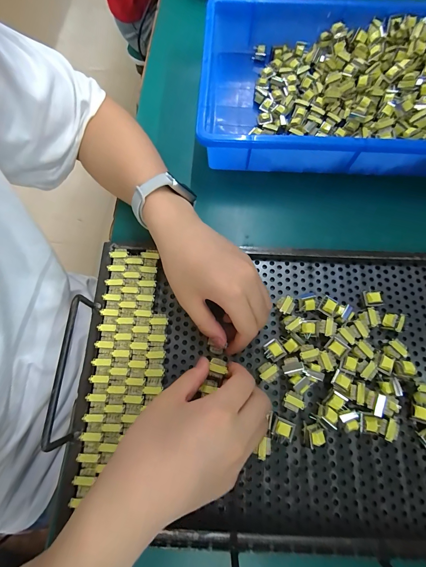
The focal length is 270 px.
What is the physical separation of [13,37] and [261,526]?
49.2 centimetres

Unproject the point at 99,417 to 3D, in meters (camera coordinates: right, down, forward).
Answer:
(-0.106, 0.125, 0.252)

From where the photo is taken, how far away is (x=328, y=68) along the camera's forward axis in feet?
1.208

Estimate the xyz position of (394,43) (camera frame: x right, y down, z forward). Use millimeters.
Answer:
(241, -321, 360)

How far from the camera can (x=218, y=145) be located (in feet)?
0.981

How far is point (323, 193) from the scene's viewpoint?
36.9 centimetres

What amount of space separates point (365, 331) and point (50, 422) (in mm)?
293

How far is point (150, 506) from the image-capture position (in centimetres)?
17.5

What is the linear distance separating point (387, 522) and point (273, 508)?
10.1 cm

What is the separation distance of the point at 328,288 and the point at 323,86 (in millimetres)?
280

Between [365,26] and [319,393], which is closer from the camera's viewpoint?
[319,393]

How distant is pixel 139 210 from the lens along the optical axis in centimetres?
26.2

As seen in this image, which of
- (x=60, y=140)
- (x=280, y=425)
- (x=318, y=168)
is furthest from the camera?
(x=318, y=168)

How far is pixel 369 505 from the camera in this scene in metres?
0.243

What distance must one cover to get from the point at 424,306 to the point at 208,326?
240 millimetres

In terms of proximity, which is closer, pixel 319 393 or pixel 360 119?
pixel 319 393

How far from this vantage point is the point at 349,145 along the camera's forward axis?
0.292 meters

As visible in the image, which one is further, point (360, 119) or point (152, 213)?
point (360, 119)

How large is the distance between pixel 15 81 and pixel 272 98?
0.298m

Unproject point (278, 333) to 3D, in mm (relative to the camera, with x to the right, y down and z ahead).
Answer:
(70, 54, 290)

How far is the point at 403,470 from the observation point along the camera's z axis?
25.1 centimetres

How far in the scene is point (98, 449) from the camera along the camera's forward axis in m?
0.243

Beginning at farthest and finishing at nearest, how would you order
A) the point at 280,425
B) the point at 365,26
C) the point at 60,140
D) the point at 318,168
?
the point at 365,26
the point at 318,168
the point at 60,140
the point at 280,425
